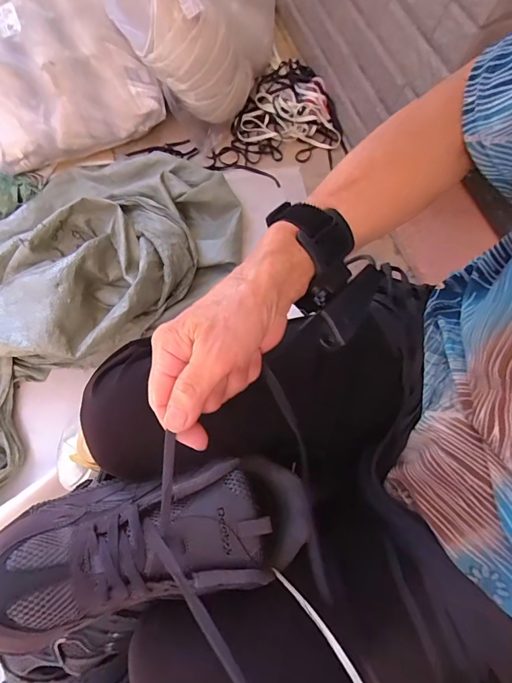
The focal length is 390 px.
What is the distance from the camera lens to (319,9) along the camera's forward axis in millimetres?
922

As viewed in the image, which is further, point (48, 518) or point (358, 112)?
point (358, 112)

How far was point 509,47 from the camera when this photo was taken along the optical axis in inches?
10.63

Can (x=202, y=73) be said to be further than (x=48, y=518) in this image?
Yes

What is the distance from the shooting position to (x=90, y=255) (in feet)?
2.207

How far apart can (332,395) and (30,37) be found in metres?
0.923

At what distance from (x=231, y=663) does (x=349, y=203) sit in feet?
0.882

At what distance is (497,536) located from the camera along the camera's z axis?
31.3cm

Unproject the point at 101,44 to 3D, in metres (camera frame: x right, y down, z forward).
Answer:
(-0.336, -0.633, 0.796)

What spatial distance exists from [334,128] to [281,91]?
0.169m

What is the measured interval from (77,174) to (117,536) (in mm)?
854

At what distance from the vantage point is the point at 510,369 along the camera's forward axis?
0.922 feet

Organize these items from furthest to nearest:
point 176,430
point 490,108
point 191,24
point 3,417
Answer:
point 191,24
point 3,417
point 490,108
point 176,430

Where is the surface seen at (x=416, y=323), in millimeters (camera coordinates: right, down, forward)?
(134, -15, 365)

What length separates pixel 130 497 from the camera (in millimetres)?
300

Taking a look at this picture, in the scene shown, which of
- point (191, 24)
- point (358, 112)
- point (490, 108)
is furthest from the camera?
point (358, 112)

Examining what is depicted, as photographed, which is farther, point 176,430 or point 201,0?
point 201,0

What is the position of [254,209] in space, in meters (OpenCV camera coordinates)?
(-0.014, -0.297, 0.896)

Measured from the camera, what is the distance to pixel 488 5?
1.884 ft

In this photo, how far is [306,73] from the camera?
1.002 meters

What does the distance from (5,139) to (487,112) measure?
0.889 m

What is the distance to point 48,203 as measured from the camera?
81.7 cm

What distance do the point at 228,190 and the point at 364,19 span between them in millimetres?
404
